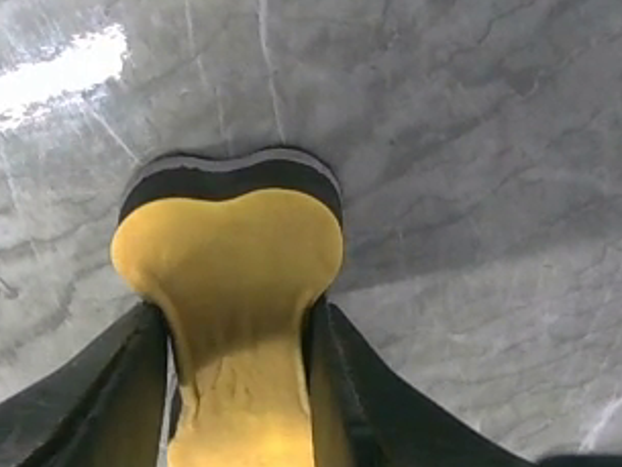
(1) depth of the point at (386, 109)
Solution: approximately 13.7 centimeters
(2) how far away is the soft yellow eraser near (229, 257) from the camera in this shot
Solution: approximately 13.0 centimeters
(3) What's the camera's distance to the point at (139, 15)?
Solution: approximately 12.6 centimeters
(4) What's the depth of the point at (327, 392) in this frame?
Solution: approximately 11.2 centimeters
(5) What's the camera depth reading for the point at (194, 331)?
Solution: approximately 13.7 centimeters
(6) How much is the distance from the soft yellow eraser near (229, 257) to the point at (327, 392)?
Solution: approximately 3.0 centimeters
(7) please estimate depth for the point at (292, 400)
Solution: approximately 14.5 centimeters
